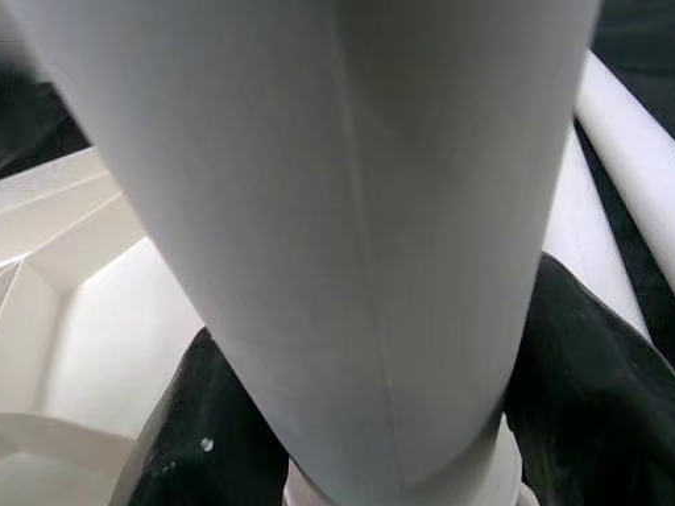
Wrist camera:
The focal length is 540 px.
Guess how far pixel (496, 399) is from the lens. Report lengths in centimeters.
About 6.7 centimeters
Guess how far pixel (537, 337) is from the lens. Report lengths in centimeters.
About 6.6 centimeters
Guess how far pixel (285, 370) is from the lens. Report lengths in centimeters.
About 5.6 centimeters
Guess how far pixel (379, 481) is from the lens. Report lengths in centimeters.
About 6.7 centimeters
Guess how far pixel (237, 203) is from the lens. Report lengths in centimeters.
About 5.0 centimeters
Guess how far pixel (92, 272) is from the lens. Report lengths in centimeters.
About 29.1 centimeters
